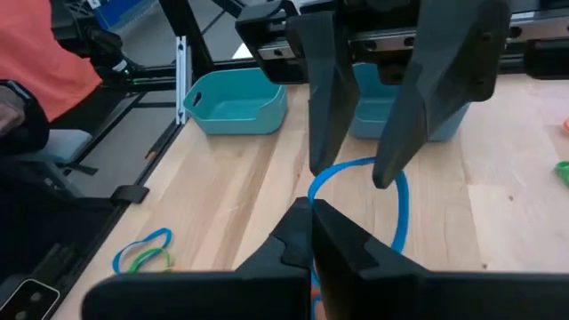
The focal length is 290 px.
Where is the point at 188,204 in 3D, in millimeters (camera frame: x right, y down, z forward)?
(-125, 56, 373)

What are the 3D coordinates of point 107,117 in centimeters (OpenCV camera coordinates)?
(-131.2, -32.5, 210.5)

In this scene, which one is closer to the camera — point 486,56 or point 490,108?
point 486,56

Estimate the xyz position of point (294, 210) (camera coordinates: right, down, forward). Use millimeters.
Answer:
(3, 15, 92)

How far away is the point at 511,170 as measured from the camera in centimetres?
30.9

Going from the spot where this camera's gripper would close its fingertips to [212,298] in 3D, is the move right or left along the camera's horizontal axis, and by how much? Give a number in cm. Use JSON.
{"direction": "left", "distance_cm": 1.9}

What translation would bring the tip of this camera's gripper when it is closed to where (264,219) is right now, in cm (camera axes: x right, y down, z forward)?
(-3.5, 4.8, 22.5)

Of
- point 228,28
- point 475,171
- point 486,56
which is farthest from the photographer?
point 228,28

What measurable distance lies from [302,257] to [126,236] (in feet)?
1.21

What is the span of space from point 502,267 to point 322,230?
0.25 metres

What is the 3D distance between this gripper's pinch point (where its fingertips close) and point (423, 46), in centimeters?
8.0

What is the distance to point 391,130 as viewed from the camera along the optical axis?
11.4cm

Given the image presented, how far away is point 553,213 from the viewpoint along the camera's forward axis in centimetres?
26.9

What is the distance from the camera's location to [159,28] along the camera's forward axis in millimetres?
3065

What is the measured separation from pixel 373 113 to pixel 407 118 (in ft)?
1.03

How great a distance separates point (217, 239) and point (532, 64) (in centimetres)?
30.6

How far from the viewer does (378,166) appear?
11.1 centimetres

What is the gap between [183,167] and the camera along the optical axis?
0.43 m

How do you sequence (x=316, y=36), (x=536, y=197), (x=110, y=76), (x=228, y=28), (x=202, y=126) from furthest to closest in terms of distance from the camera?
(x=228, y=28), (x=110, y=76), (x=202, y=126), (x=536, y=197), (x=316, y=36)

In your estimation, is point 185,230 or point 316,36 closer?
point 316,36

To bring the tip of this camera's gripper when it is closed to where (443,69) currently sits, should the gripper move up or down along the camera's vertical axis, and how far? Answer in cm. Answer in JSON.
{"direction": "up", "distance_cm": 5.4}

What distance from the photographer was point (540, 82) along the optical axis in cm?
39.1

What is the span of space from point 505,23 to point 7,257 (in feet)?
2.55

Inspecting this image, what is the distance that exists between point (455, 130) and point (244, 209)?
0.27m

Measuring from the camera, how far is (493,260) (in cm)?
25.3

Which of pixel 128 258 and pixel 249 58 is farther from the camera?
pixel 249 58

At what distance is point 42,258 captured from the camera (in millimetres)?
320
